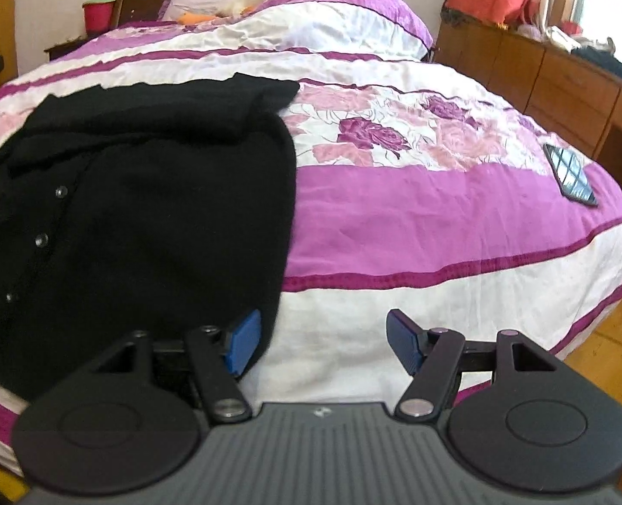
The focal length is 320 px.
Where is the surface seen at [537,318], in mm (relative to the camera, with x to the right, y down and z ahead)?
(209, 64, 241)

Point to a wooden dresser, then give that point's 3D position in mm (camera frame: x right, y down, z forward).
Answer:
(555,76), at (1221, -875, 1073)

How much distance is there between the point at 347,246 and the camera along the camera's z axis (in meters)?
0.219

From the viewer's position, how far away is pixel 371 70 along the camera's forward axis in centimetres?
58.1

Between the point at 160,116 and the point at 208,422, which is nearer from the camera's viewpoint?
the point at 208,422

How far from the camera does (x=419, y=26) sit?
3.074 ft

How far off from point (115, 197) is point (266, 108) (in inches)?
7.56

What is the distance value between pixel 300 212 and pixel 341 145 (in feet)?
0.393

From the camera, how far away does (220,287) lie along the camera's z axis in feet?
0.617

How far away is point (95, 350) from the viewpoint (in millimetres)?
154

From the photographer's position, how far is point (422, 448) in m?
0.045

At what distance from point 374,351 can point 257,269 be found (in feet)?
0.282

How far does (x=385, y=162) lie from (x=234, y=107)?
16.7 centimetres

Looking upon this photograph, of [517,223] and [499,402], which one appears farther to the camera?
[517,223]

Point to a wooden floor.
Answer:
(611, 339)

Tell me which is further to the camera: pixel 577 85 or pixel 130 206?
pixel 577 85

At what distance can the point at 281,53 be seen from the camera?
0.568 metres

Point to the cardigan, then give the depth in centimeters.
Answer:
(146,210), 22.6 centimeters

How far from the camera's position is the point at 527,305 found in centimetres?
24.2

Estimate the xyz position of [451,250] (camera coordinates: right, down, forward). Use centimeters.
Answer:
(11.2, -0.1, 24.0)
